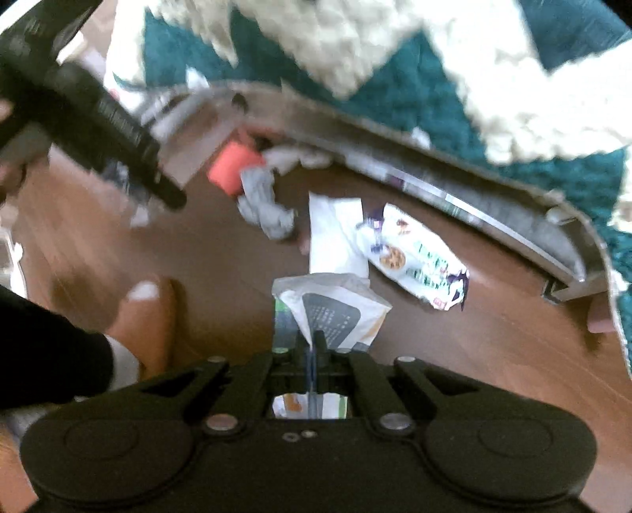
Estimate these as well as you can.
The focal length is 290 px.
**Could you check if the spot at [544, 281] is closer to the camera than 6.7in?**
no

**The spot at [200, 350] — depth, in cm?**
roughly 45.2cm

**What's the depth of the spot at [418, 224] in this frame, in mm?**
roughly 400mm

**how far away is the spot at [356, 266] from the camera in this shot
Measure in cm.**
roughly 41.3cm

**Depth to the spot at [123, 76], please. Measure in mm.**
roughly 261mm

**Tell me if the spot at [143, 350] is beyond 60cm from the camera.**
no

